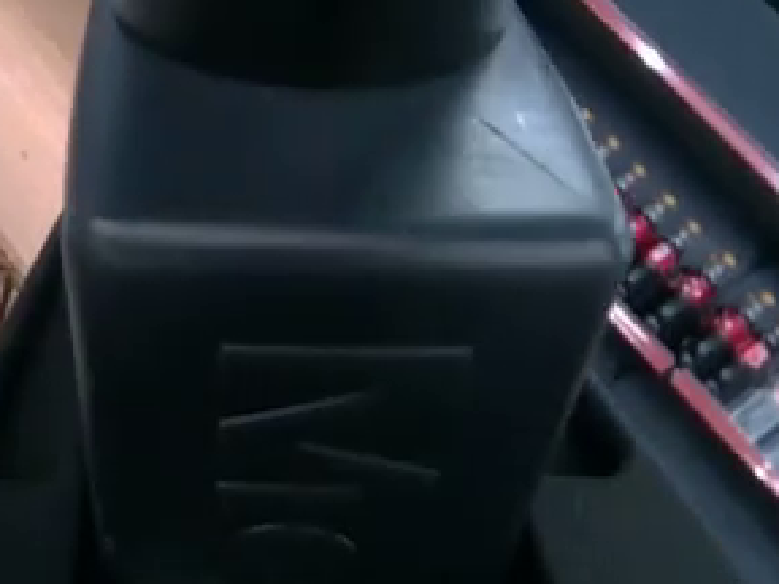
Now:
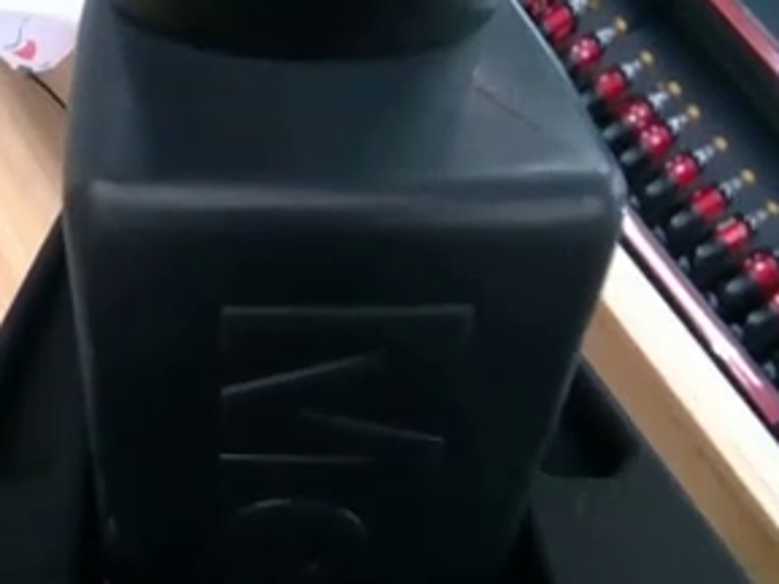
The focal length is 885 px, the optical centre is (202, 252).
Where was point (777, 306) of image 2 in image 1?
[653, 262]
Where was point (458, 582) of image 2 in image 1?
on the gripper
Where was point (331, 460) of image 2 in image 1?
on the gripper
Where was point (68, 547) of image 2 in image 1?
on the gripper
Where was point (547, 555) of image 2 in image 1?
on the gripper
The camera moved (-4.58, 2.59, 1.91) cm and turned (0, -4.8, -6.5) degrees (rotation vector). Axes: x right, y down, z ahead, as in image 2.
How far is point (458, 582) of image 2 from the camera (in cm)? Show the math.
In image 1: it moves with the camera, so can't triangulate
Estimated depth ≈ 7.3 cm
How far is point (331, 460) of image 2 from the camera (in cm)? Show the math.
In image 1: it moves with the camera, so can't triangulate
Estimated depth ≈ 6.4 cm
